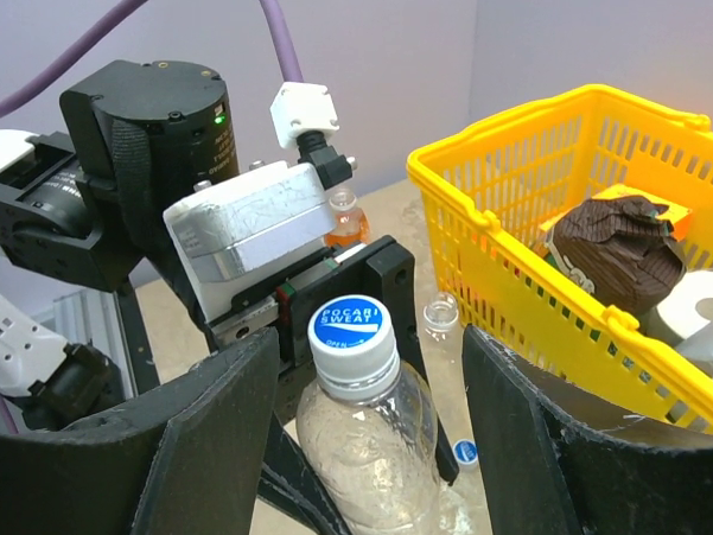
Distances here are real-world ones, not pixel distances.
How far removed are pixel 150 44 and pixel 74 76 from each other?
0.103 metres

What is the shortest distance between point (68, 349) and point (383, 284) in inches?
17.05

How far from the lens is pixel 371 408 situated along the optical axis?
0.168 m

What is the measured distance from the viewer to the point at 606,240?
1.272 ft

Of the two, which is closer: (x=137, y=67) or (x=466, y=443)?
(x=137, y=67)

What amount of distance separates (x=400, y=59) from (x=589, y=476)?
84.6 centimetres

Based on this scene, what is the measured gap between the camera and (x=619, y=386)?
378mm

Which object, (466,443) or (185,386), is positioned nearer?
(185,386)

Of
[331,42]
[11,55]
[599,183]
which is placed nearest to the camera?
[11,55]

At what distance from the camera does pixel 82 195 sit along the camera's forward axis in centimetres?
23.3

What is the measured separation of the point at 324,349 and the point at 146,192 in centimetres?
11.3

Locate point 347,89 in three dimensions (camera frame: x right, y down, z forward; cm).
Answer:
(-1.5, -30.0, 79.4)

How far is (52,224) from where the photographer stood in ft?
0.794

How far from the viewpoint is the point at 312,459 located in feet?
0.597

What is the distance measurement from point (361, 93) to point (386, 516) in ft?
2.436

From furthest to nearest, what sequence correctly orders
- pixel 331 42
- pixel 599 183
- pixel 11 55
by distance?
pixel 331 42
pixel 599 183
pixel 11 55

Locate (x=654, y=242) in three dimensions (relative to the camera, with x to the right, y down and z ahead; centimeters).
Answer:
(25.7, -2.1, 39.1)

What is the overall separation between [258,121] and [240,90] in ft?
0.183

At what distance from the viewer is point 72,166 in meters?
0.267

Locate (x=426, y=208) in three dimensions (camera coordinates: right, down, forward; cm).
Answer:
(8.4, -7.0, 55.6)

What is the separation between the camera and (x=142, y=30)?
61.2 centimetres

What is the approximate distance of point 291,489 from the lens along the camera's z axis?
194mm

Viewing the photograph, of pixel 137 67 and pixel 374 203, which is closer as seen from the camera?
pixel 137 67
